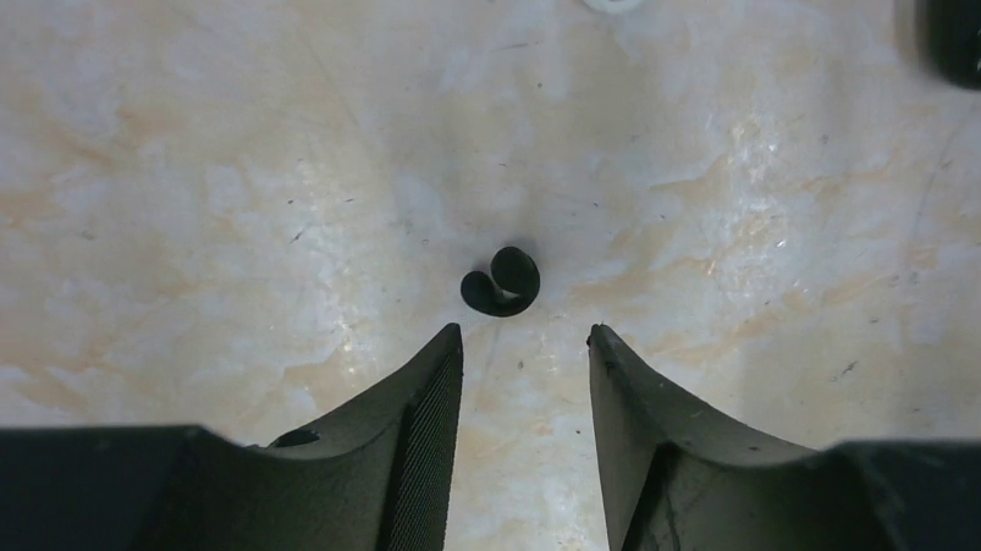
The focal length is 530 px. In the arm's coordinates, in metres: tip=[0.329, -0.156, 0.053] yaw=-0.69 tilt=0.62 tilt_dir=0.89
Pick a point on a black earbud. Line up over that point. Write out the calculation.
Black earbud: pixel (501, 297)
Going straight down, the gripper lands at: (527, 302)
Error right in the picture ≈ -0.009 m
Error up in the picture ≈ 0.002 m
Picture right, in the arm's axes = (cos(yaw), sin(yaw)) = (cos(-0.69), sin(-0.69)) = (0.771, -0.637)
Picture up, in the arm's axes = (-sin(yaw), cos(yaw)) = (0.637, 0.771)
Move = error right · picture right + error up · picture up = -0.009 · (0.771, -0.637) + 0.002 · (0.637, 0.771) = (-0.006, 0.007) m
Goal = tip + move = (0.329, -0.156) + (-0.006, 0.007) = (0.323, -0.149) m
Distance to move = √((-0.006)² + 0.007²) = 0.009 m
Lined up to begin with (within 0.02 m)? 0.009 < 0.02, so yes
